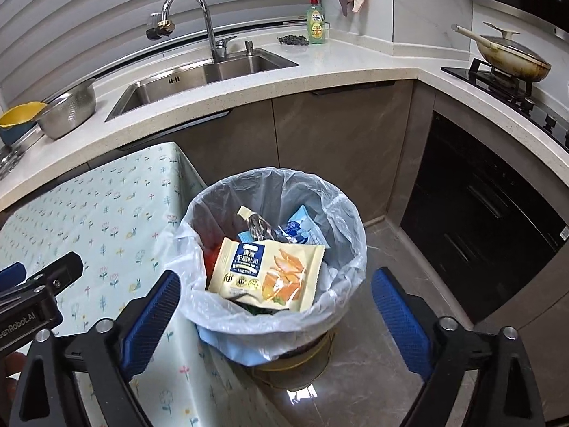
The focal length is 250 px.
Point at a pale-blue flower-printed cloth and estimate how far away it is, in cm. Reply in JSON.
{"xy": [109, 214], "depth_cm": 37.8}
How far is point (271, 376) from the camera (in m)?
0.779
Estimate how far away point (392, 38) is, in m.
0.687
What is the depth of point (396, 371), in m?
0.717
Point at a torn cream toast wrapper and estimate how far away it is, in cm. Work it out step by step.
Position in the image: (267, 274)
Edges: (215, 264), (317, 281)
Size in pixels = √((317 − 215)² + (281 − 264)²) = 103 px
True size ≈ 14.0 cm
Depth = focal length × true size ÷ size in pixels = 250 × 14.0 ÷ 103 = 34.0 cm
